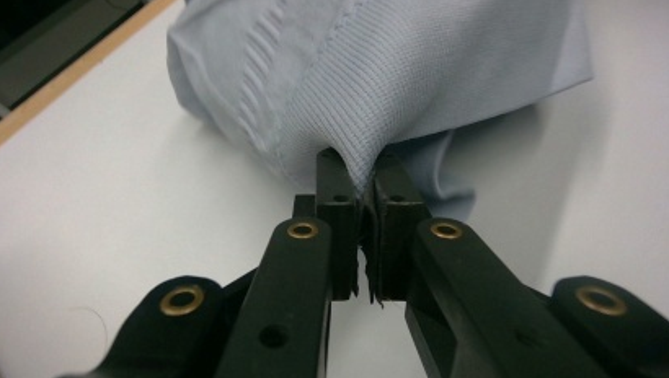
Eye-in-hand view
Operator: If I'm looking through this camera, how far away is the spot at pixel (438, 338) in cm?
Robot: 7.2
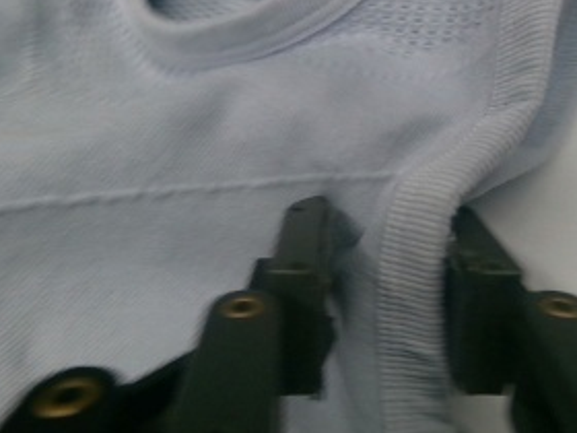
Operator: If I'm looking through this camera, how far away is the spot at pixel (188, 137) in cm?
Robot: 12.3
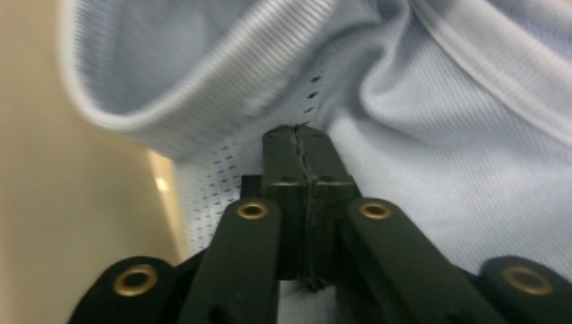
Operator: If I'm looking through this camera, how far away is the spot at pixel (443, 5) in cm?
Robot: 10.8
